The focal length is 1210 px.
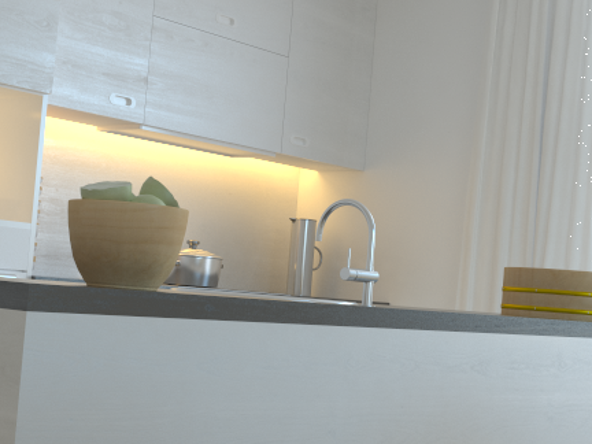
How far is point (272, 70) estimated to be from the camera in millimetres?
5131

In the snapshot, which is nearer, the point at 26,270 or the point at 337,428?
the point at 337,428

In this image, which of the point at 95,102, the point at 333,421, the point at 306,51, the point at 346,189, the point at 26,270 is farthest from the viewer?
the point at 346,189

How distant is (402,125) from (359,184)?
1.14 ft

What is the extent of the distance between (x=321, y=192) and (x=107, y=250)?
12.6ft

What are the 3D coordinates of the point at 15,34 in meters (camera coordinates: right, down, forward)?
(-0.90, -0.60, 3.87)

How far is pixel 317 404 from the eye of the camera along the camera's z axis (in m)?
2.21

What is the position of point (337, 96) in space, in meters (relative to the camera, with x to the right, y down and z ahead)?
(0.19, -0.57, 5.48)

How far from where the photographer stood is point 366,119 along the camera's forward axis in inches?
222

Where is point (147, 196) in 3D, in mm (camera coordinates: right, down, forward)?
(-249, -42, 2029)

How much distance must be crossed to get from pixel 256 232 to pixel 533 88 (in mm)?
1456

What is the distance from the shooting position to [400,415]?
242cm

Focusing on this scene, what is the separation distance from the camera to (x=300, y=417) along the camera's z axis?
2.18m

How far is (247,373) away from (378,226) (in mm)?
3537

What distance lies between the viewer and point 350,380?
2.29 metres

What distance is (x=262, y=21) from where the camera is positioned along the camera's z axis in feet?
16.6

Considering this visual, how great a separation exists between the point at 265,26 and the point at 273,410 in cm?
319

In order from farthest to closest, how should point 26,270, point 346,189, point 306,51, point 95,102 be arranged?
point 346,189, point 306,51, point 95,102, point 26,270

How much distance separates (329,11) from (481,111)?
829 mm

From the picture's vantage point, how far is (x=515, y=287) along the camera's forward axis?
3451 mm

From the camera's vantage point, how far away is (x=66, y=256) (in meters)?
4.80

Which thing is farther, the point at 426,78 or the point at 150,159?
the point at 426,78

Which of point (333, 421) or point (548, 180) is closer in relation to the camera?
point (333, 421)
